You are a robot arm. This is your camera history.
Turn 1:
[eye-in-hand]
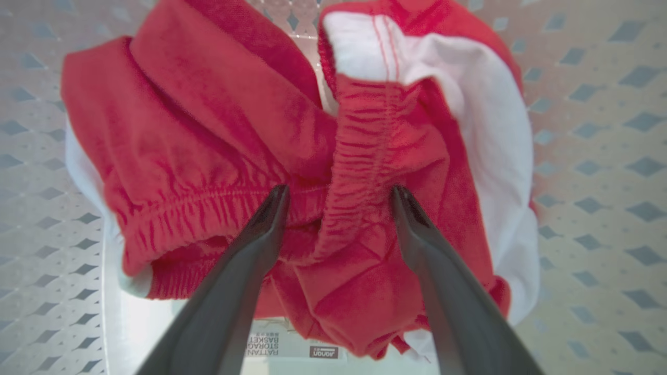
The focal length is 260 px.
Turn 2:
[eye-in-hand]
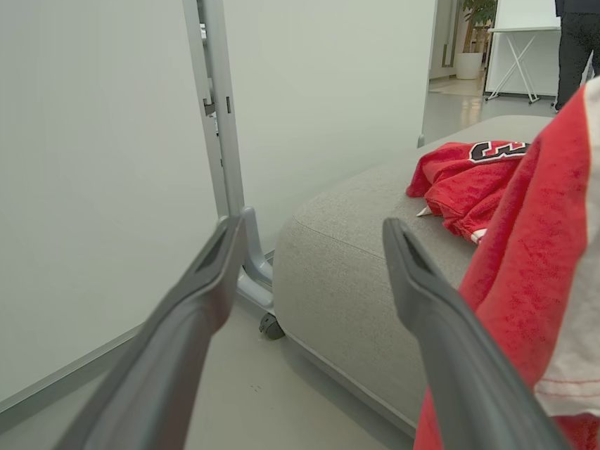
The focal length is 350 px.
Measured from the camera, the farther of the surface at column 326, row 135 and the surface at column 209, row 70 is the surface at column 326, row 135.
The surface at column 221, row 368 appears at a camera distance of 68.0 centimetres.
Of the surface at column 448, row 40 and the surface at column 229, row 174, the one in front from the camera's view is the surface at column 229, row 174.
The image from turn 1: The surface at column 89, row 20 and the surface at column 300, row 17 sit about 12.3 centimetres from each other.
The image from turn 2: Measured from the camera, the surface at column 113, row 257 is 62.0 centimetres away.
